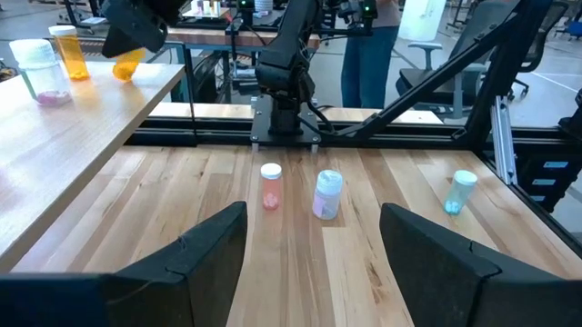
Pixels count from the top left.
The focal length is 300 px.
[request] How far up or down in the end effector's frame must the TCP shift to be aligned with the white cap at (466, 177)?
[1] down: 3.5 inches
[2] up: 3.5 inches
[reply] [1]
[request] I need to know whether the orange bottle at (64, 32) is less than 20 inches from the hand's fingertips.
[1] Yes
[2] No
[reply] [1]
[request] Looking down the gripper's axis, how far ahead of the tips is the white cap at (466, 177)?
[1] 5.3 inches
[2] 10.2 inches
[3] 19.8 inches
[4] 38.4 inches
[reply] [2]
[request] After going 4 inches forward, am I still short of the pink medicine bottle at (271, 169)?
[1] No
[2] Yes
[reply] [2]
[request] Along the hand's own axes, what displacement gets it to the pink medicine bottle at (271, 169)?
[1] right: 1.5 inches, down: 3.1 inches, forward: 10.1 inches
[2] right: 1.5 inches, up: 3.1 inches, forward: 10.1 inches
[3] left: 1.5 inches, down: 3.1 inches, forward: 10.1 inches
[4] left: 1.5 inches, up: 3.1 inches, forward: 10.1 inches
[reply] [3]
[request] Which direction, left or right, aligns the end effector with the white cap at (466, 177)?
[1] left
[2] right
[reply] [2]
